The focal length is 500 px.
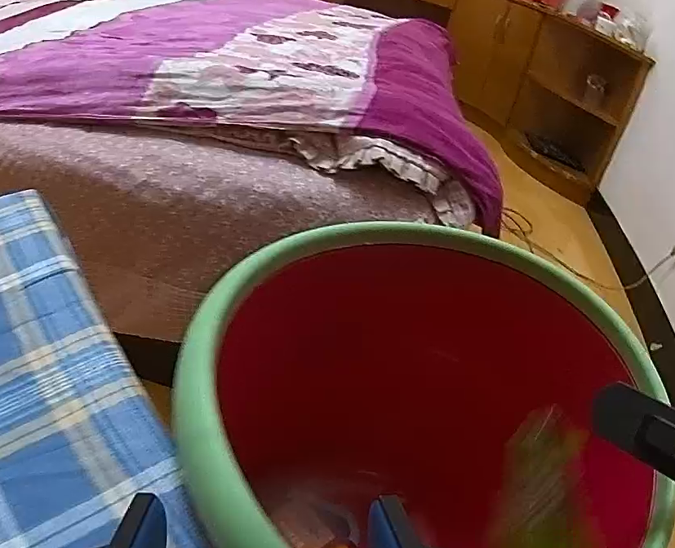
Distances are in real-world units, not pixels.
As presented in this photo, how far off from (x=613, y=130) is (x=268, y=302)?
227.3cm

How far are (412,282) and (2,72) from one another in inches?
31.37

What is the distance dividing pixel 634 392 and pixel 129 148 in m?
0.633

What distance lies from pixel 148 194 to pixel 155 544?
55.9cm

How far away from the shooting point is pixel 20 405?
0.581 feet

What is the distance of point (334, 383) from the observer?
0.337 meters

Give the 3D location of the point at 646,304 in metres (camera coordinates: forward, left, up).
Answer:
(1.476, -1.054, -0.047)

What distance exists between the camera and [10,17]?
1230mm

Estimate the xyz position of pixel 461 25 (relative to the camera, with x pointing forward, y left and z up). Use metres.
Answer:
(2.476, -0.703, 1.390)

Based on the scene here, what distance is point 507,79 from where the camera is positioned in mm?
2428

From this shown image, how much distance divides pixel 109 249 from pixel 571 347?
572mm

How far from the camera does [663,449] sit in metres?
0.118

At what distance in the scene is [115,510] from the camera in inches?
6.03

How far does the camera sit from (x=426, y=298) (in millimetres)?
314

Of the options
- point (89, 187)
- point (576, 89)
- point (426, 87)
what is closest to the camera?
point (89, 187)

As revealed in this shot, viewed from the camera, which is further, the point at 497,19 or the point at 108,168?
the point at 497,19

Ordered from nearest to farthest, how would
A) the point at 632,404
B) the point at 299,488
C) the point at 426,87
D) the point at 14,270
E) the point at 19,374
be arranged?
the point at 632,404 < the point at 19,374 < the point at 14,270 < the point at 299,488 < the point at 426,87

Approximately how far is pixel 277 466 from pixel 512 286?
214 mm

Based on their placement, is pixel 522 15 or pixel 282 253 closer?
pixel 282 253

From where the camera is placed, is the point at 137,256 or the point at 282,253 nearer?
the point at 282,253

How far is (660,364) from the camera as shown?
1.298m

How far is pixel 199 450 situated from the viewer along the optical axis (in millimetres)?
152

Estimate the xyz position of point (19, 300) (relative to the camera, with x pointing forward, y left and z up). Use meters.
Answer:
(0.225, 0.165, -0.007)
